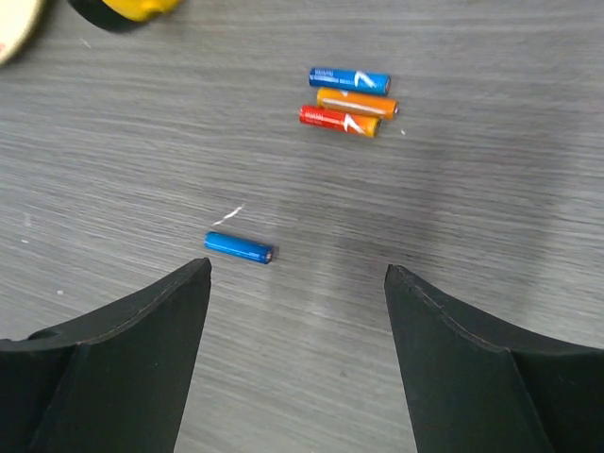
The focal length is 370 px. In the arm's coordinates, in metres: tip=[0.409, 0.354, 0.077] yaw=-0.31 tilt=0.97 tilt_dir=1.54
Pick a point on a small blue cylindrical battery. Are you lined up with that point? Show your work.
Small blue cylindrical battery: at (341, 79)
Spot straight below the gripper: (337, 263)
Error right in the picture ≈ 0.005 m
Error up in the picture ≈ 0.097 m
Picture right, in the arm's axes = (cos(yaw), sin(yaw)) = (cos(-0.31), sin(-0.31)) = (0.952, -0.305)
Picture up, in the arm's axes = (-sin(yaw), cos(yaw)) = (0.305, 0.952)
Move = error right × picture right + error up × picture up = 0.005 × (0.952, -0.305) + 0.097 × (0.305, 0.952) = (0.034, 0.091) m
Target = tip + move = (0.409, 0.354) + (0.034, 0.091) = (0.443, 0.445) m
Length of the move = √(0.034² + 0.091²) = 0.097 m
Lined up (within 0.02 m)? 0.097 ≥ 0.02, so no
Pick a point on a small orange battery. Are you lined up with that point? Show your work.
Small orange battery: at (336, 99)
Spot straight below the gripper: (337, 263)
Error right in the picture ≈ 0.002 m
Error up in the picture ≈ 0.087 m
Picture right, in the arm's axes = (cos(yaw), sin(yaw)) = (cos(-0.31), sin(-0.31)) = (0.952, -0.305)
Picture up, in the arm's axes = (-sin(yaw), cos(yaw)) = (0.305, 0.952)
Move = error right × picture right + error up × picture up = 0.002 × (0.952, -0.305) + 0.087 × (0.305, 0.952) = (0.028, 0.082) m
Target = tip + move = (0.409, 0.354) + (0.028, 0.082) = (0.437, 0.436) m
Length of the move = √(0.028² + 0.082²) = 0.087 m
Lined up (within 0.02 m)? 0.087 ≥ 0.02, so no
